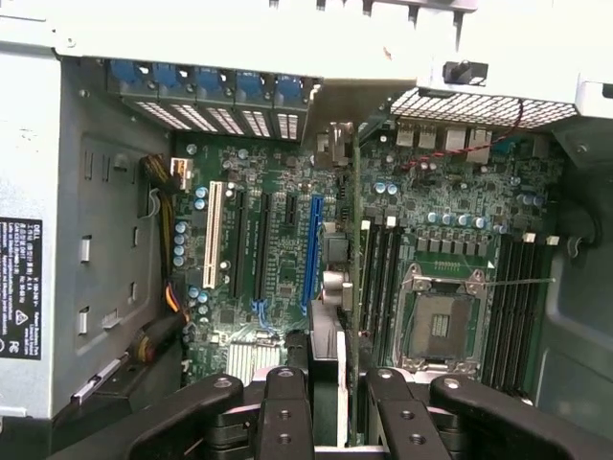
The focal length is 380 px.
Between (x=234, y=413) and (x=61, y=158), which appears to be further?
(x=61, y=158)

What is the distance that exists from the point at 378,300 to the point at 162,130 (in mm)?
219

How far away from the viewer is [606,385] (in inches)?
10.34

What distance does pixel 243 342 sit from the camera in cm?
31.8

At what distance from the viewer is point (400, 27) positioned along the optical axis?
321 mm

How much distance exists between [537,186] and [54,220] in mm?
346

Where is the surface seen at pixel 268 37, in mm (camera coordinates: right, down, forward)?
(-15, -82, 157)

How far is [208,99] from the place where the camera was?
198 mm

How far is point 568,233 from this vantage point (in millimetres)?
307

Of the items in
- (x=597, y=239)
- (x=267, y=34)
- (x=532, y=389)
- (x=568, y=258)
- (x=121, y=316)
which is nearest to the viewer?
(x=267, y=34)

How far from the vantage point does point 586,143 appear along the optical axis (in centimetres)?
24.0

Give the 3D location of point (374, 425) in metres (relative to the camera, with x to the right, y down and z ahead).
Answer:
(0.017, 0.046, 0.090)

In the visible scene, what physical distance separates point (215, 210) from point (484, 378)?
0.270 m

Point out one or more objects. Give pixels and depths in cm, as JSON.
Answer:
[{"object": "gpu", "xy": [328, 350], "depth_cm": 12.3}, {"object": "bare processor socket", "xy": [437, 326], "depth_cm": 32.4}, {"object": "green motherboard", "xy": [283, 241], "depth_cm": 31.4}]

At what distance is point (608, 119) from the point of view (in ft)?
0.596

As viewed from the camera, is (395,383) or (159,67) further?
(159,67)

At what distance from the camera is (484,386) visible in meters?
0.102

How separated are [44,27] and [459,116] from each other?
9.44 inches
